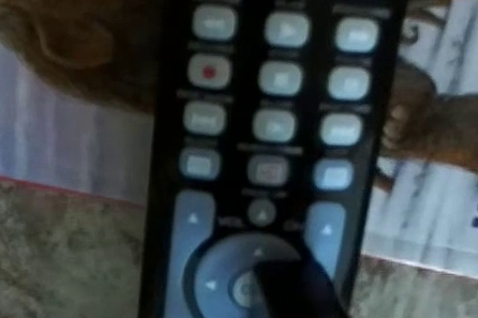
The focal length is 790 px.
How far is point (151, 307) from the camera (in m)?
0.18
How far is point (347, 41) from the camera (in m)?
0.16
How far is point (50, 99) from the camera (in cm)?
19.2
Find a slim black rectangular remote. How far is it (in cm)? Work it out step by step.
Position in the image: (277, 99)
Edges: (160, 75), (388, 96)
Span in the image = sqrt((388 - 160)^2 + (96 - 75)^2) = 229 px
True span: about 4.7 cm
Depth = focal length * true span / span in the image = 790 * 4.7 / 229 = 16.2 cm
